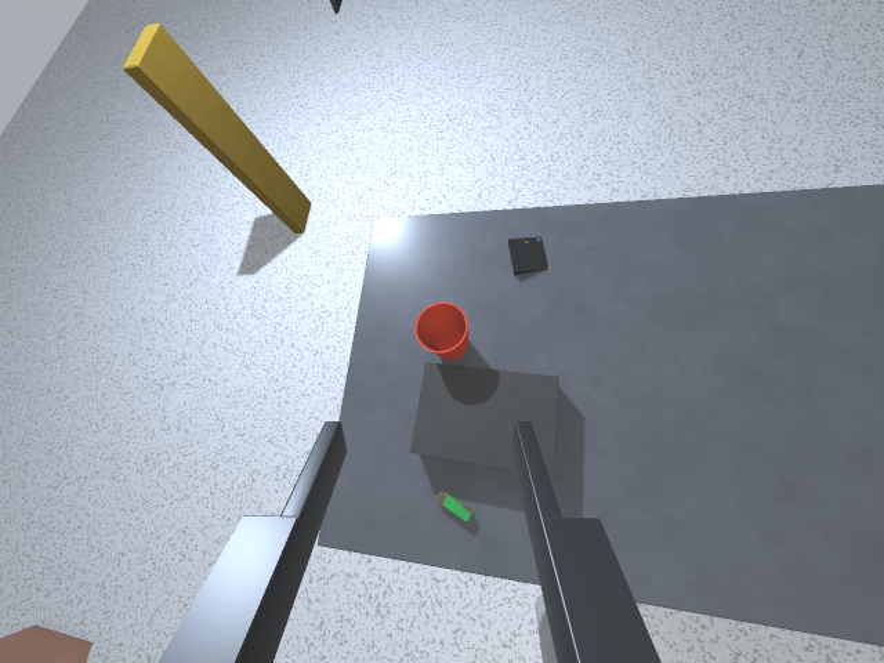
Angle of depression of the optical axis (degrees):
68
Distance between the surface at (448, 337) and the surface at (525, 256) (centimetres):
19.3
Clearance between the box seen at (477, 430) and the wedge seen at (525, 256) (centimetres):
17.5
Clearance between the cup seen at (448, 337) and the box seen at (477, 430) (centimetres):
1.1
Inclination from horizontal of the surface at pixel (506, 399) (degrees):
0
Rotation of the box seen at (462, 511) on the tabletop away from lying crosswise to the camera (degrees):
31
